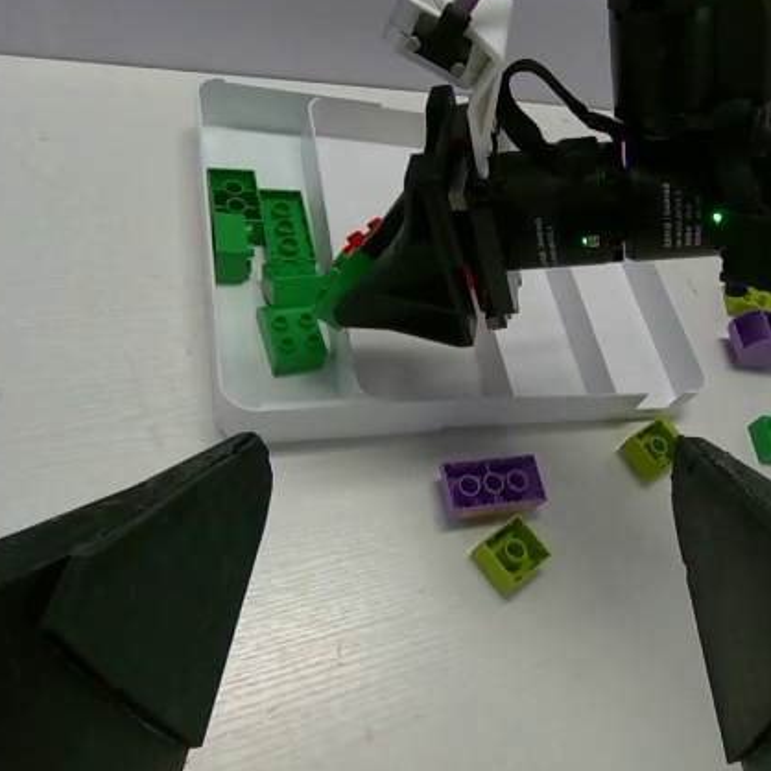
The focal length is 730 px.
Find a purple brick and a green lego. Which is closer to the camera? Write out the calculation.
Purple brick: pixel (762, 336), depth ~ 58.2 cm
Green lego: pixel (513, 552), depth ~ 43.1 cm
Depths: 43.1 < 58.2
Answer: green lego
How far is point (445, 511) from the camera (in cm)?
44.1
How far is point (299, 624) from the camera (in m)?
0.376
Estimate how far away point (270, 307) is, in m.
0.450
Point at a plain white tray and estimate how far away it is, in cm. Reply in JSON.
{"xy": [594, 345], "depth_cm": 52.9}
